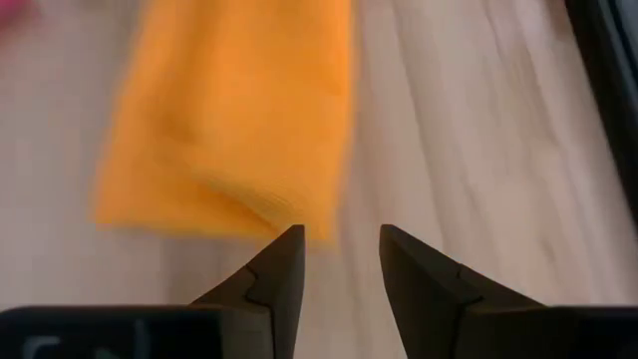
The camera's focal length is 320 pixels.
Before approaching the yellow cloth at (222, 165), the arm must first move 2.3 inches left and 0.2 inches up.
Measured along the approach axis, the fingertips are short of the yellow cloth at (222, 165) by 2.5 inches.
